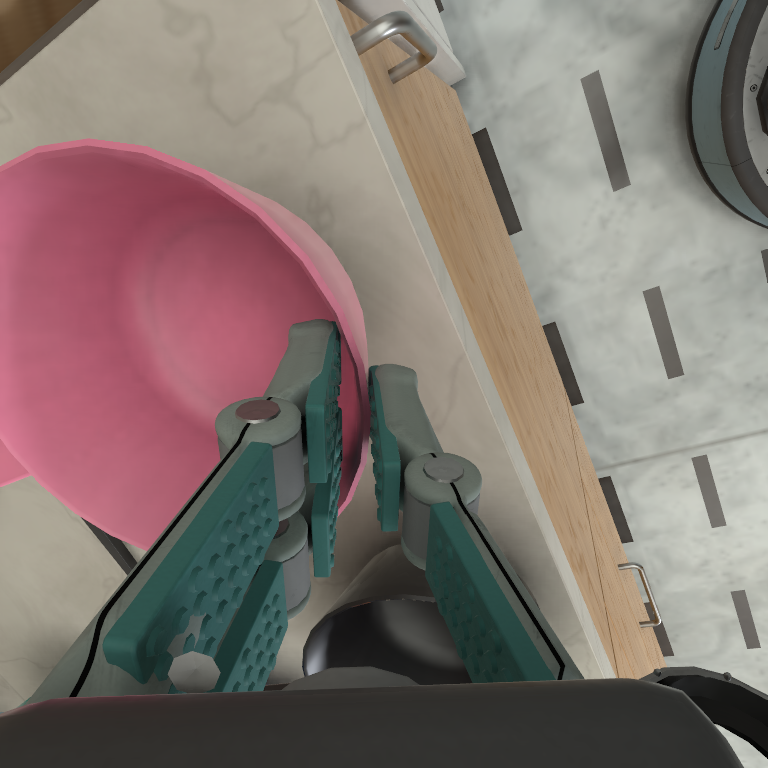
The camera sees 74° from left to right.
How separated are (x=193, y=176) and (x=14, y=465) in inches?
5.02

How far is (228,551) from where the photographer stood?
69mm

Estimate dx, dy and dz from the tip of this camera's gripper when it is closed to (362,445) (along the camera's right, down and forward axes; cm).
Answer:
(0.2, 0.6, 0.5)

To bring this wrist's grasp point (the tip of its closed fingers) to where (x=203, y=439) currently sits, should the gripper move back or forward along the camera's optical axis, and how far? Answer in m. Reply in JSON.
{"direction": "forward", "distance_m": 0.079}

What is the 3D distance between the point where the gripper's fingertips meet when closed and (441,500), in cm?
4.6

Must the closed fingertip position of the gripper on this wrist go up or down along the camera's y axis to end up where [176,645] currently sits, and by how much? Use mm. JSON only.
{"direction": "down", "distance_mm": 19}

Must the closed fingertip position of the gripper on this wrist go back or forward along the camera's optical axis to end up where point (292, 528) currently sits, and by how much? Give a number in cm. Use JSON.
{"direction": "back", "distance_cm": 3.1}

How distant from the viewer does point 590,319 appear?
109.3 cm

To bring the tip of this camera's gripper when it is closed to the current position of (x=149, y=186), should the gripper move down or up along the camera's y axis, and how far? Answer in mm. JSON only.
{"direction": "up", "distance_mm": 70}

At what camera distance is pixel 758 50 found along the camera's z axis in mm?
663

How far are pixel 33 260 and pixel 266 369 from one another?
84 millimetres

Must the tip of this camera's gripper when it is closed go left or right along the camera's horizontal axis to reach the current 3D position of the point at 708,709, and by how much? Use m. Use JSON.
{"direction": "right", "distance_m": 0.036}

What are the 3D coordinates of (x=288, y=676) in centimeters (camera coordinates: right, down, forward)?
(-6.9, 21.2, 36.9)

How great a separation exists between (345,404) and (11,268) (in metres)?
0.113

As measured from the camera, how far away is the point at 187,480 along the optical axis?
0.646ft

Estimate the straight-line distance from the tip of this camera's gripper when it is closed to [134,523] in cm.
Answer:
10.2

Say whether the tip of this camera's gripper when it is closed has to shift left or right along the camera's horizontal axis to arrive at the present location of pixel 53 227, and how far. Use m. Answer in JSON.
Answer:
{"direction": "left", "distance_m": 0.093}

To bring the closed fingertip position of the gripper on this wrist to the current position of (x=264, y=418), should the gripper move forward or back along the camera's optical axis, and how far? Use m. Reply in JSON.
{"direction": "back", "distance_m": 0.045}

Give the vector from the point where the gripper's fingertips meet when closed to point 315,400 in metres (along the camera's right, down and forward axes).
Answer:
(-0.005, -0.007, -0.036)

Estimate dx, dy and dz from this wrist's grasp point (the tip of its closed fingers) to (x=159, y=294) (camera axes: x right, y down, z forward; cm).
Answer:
(-8.1, -4.5, 6.9)
